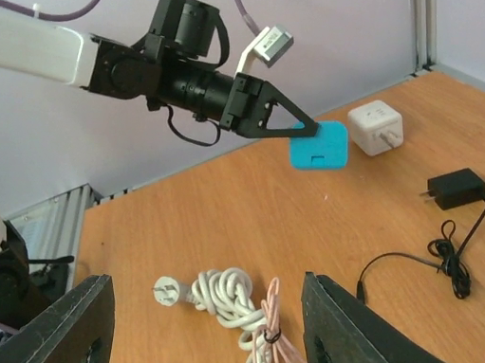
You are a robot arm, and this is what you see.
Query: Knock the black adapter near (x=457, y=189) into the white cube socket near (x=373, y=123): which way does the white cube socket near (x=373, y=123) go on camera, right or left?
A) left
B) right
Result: A
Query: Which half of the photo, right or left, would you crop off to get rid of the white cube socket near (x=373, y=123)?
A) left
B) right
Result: B
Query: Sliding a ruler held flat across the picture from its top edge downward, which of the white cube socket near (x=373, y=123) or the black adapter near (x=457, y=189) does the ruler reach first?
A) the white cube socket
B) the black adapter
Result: A
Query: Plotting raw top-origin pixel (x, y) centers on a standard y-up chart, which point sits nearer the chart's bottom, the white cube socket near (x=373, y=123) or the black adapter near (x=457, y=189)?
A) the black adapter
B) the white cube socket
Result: B
